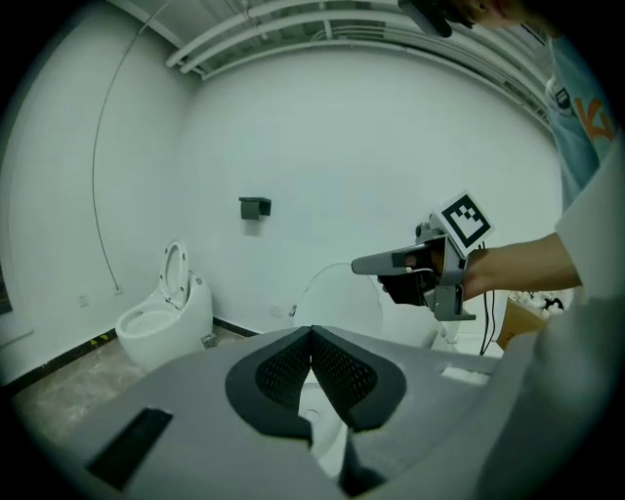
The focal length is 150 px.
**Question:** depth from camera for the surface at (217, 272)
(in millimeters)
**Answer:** roughly 1091 mm

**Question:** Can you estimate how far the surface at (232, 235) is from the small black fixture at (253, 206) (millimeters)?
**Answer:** roughly 333 mm

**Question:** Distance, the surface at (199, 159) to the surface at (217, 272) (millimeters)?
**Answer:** roughly 1015 mm

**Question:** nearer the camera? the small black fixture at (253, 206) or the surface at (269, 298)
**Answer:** the small black fixture at (253, 206)

